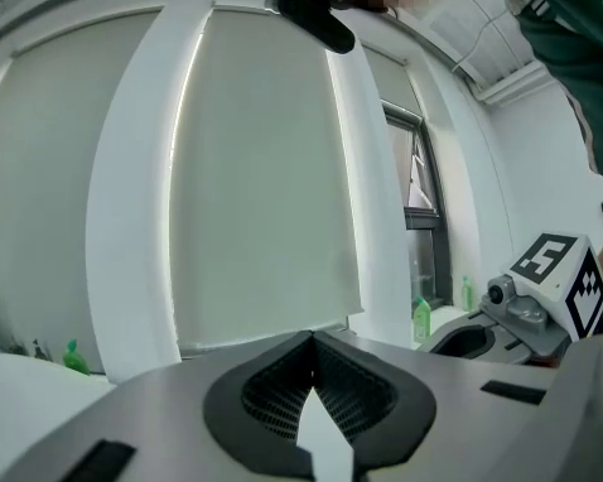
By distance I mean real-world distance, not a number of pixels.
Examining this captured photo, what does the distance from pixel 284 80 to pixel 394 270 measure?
99.6cm

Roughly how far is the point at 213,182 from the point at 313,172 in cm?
39.8

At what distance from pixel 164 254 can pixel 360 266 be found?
0.761 m

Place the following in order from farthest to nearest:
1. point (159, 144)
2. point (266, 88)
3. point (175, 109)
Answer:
point (266, 88)
point (175, 109)
point (159, 144)

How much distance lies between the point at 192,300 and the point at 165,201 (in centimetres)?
35.7

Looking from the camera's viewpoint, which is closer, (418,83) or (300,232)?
(300,232)

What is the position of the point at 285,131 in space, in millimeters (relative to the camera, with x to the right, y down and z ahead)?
(-70, -467, 751)

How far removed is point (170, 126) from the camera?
22.53 inches

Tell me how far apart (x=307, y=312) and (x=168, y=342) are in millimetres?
494

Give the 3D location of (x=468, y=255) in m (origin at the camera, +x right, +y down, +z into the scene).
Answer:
(1.083, 0.094, 0.994)

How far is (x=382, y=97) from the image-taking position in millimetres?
999

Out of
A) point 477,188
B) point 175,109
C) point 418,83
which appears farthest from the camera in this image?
point 418,83

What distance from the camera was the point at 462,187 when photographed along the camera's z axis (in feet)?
3.272

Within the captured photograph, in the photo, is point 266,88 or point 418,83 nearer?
point 266,88

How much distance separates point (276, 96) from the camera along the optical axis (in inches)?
29.50

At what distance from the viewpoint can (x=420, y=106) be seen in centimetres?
115.5

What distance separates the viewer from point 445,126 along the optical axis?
101.7 cm

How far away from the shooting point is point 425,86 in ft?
3.506

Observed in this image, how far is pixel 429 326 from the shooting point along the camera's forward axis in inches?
27.97

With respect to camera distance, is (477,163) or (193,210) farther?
(477,163)

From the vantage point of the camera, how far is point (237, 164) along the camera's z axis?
683 mm

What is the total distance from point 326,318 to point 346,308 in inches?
3.93

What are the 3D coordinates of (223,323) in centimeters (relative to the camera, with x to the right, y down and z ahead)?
(-27.2, 28.9, 61.4)
